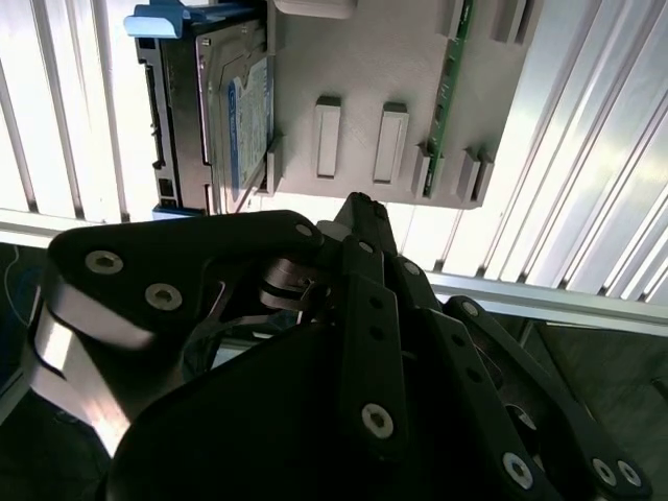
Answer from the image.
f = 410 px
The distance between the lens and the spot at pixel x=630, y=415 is 153.9 centimeters.
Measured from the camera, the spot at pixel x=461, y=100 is 28.8 centimeters away.
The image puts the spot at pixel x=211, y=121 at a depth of 15.9 centimeters.
